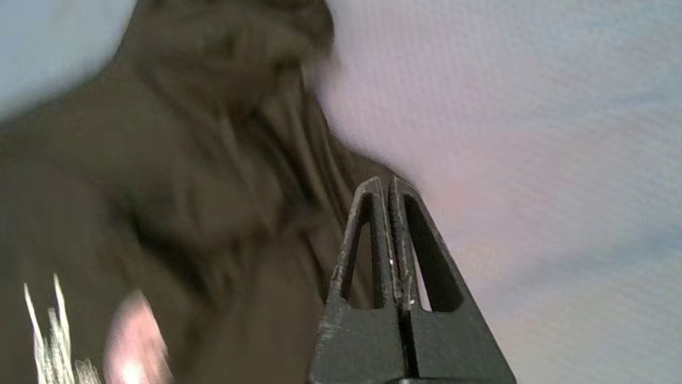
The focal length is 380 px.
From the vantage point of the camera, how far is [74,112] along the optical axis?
0.890 ft

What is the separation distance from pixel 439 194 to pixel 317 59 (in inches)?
5.39

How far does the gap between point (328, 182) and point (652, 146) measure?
0.224 m

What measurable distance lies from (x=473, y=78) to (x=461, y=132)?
0.131 feet

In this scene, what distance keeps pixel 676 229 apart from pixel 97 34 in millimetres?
451

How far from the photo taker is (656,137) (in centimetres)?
24.9

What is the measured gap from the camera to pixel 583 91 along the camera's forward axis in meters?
0.258

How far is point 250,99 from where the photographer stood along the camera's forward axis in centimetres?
27.3

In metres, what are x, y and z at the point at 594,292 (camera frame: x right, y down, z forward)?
(0.174, 0.069, 0.253)

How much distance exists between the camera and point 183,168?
26.5 centimetres

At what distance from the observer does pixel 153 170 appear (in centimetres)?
26.7

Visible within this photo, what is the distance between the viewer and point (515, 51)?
26.6cm

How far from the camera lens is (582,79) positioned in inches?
10.16

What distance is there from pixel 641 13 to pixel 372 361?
1.024ft

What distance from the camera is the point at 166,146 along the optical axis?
0.265 meters

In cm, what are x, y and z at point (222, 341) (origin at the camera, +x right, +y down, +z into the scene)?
(-8.4, 10.6, 27.1)

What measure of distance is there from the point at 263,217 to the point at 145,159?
91 millimetres

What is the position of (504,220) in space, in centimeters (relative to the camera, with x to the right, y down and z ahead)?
(11.6, 2.0, 26.6)
